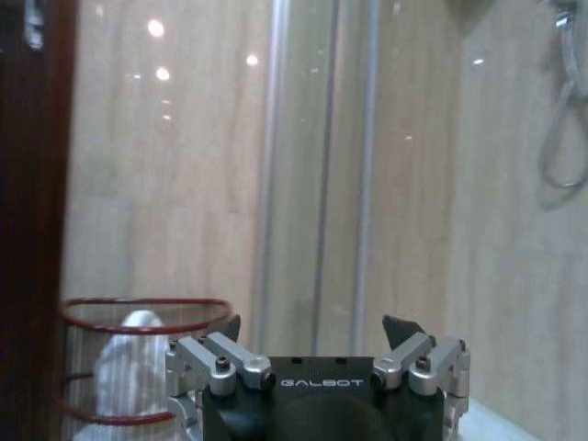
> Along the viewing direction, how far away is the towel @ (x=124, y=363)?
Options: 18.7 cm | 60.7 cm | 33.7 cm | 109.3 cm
60.7 cm
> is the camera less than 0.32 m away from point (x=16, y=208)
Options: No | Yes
No
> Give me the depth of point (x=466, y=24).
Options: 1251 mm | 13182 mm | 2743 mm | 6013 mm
1251 mm
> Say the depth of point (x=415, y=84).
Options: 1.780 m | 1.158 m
1.158 m
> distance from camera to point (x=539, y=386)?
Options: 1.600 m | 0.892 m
0.892 m
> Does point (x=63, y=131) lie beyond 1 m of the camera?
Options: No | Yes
No
